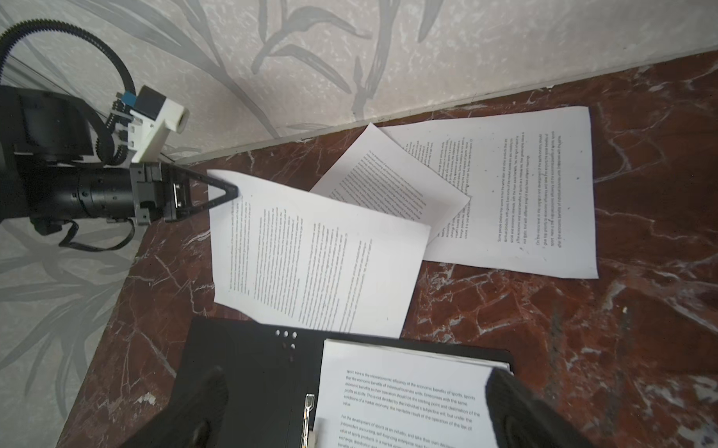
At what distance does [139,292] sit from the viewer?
551 mm

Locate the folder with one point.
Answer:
(239,370)

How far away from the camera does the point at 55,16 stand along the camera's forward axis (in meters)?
0.413

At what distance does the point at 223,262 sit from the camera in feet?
1.300

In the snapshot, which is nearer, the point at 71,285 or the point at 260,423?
the point at 260,423

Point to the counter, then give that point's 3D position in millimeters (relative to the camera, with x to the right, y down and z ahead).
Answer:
(516, 317), at (167, 94, 282)

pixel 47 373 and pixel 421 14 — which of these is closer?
pixel 421 14

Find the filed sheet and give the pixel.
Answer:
[407,402]

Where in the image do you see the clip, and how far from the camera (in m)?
[308,402], 0.323 m

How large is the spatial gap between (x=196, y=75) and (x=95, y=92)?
0.265 m

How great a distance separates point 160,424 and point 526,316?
31.5 cm

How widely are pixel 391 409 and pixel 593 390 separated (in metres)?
0.190

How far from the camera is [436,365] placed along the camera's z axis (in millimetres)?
288

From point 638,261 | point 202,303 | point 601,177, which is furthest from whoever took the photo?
point 202,303

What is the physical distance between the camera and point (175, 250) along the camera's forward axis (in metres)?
0.558

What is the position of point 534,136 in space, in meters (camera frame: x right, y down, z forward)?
(0.226, -0.105, 0.347)

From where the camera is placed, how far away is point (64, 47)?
46.2 cm

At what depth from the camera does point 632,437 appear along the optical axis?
22.0cm

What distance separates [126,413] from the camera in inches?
17.23

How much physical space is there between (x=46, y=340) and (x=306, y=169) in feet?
2.099

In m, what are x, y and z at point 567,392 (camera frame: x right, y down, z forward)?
(0.193, 0.146, 0.245)

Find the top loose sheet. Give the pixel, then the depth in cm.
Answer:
[313,261], 34.1 cm
